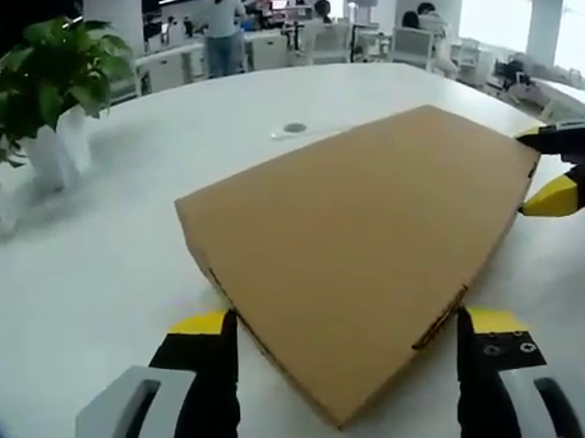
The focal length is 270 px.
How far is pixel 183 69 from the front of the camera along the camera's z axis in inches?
98.83

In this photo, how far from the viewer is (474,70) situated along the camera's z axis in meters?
3.207

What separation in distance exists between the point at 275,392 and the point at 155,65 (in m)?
3.153

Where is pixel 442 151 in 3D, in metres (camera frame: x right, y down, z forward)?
(0.118, -0.053, 0.186)

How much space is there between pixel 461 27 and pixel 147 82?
5452mm

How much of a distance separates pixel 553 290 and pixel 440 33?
3275 millimetres

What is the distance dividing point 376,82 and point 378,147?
2.036ft

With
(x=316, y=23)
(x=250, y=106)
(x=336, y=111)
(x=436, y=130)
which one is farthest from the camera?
(x=316, y=23)

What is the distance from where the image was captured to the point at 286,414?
14.3 cm

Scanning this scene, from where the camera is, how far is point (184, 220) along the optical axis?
0.152 meters

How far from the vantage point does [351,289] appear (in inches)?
4.30

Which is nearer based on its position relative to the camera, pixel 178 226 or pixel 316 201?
pixel 316 201

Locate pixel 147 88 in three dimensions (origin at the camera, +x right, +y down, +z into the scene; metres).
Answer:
(-1.721, -1.391, 2.504)

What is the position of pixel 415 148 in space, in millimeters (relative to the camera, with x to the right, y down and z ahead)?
(95, -54, 190)

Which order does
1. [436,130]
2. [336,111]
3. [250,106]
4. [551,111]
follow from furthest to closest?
[551,111]
[250,106]
[336,111]
[436,130]

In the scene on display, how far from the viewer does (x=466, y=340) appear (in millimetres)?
77

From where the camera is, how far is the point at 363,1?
106.45 inches

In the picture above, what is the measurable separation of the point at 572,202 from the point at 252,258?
0.709ft

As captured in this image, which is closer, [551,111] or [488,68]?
[551,111]

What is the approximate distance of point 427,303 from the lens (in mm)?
99

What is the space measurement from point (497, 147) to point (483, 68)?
4772 millimetres

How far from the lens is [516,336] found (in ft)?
0.215

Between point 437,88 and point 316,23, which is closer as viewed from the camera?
point 437,88
